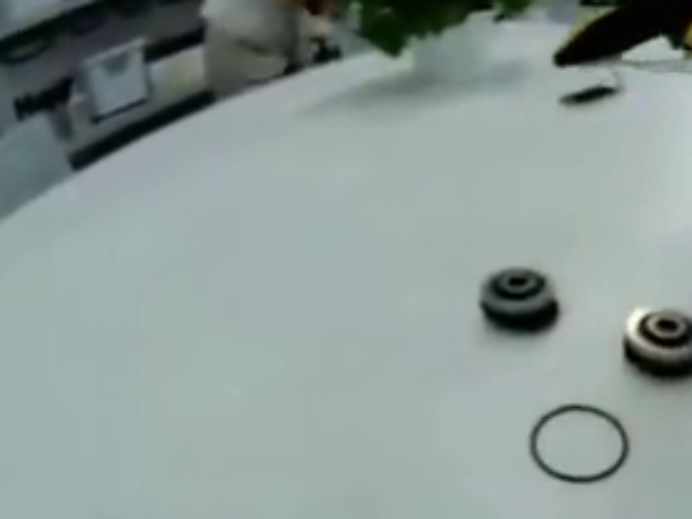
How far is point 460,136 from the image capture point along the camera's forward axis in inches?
23.66

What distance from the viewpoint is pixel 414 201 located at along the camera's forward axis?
457 mm

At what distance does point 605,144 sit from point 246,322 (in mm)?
411

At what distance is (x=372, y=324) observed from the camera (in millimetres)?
315

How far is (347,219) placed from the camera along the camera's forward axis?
0.454m

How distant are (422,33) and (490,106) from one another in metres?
0.216

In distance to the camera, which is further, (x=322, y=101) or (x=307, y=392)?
(x=322, y=101)

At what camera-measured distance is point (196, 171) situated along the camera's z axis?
71.0cm

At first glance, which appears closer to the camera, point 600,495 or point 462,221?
point 600,495

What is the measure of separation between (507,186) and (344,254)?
16.2 centimetres

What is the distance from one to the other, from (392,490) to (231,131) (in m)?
0.770

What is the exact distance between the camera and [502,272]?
0.295m

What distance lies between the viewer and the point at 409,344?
29.1 centimetres

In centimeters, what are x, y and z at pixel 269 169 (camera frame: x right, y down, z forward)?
(-9.5, -10.8, 63.4)

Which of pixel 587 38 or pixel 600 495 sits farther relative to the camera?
pixel 587 38

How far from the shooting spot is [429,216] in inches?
16.77

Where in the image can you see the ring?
(577, 445)

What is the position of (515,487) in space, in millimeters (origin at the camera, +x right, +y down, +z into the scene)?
(66, 93, 193)
